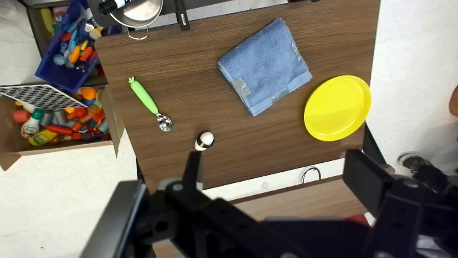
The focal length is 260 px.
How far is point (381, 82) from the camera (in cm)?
143.1
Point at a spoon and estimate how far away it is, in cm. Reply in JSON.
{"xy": [144, 96], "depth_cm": 56.7}
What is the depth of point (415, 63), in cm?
140.7
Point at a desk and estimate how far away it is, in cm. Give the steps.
Location: (186, 82)
Endpoints: (122, 119), (370, 70)
Span in pixels = √((370 − 122)² + (119 − 70)²) = 253 px
True span ≈ 61.3 cm
Distance = focal length × true span ÷ span in pixels = 260 × 61.3 ÷ 253 = 63.0 cm
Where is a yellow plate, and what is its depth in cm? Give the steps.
Location: (337, 108)
Endpoints: (310, 135), (364, 81)
Span in pixels = √((364 − 310)² + (135 − 81)²) = 76 px
True span ≈ 18.4 cm
Distance = focal length × true span ÷ span in pixels = 260 × 18.4 ÷ 76 = 62.9 cm
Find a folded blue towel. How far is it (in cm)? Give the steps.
Location: (265, 64)
Endpoints: (234, 89), (296, 47)
Span in pixels = √((296 − 234)² + (89 − 47)²) = 75 px
True span ≈ 16.2 cm
Distance = focal length × true span ÷ span in pixels = 260 × 16.2 ÷ 75 = 56.2 cm
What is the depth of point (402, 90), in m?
1.478
